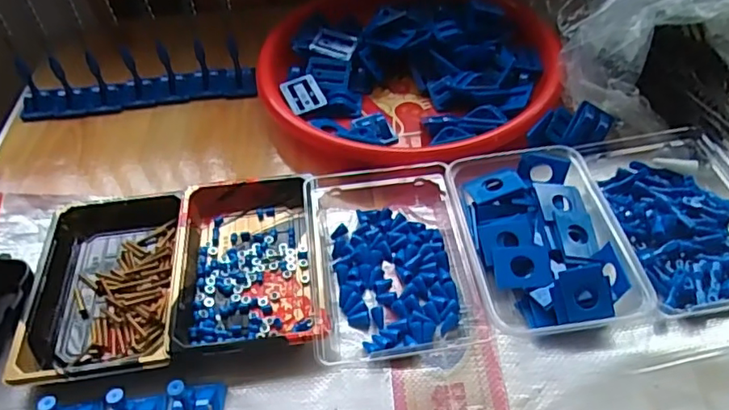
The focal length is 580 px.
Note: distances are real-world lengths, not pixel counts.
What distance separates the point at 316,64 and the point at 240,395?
35.3cm

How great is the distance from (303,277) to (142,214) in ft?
0.53

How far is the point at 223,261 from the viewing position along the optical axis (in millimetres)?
466

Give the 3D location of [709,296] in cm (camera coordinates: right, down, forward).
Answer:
(24.7, 6.6, 40.3)

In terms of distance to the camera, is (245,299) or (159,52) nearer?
(245,299)

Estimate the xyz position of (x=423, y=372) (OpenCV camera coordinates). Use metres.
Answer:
(0.041, 0.116, 0.394)

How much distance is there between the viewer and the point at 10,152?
59.0cm

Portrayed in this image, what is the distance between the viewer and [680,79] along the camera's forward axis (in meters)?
0.52

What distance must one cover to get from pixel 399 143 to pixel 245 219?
0.535ft

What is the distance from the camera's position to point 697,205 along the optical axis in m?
0.45

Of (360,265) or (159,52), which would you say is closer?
(360,265)

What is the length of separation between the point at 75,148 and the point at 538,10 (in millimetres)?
497

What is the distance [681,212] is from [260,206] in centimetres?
34.7

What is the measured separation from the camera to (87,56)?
604mm

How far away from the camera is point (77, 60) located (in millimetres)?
606

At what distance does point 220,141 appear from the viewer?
1.907 ft

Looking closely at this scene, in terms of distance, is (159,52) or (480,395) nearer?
(480,395)

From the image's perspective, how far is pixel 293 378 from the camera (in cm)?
39.9

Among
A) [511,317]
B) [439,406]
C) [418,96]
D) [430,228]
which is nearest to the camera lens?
[439,406]

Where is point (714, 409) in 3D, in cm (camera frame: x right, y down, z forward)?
(22.7, 13.3, 36.2)

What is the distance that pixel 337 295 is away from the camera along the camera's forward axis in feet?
1.44

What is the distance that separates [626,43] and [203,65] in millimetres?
420

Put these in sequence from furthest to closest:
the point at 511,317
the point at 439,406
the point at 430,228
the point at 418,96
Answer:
1. the point at 418,96
2. the point at 430,228
3. the point at 511,317
4. the point at 439,406
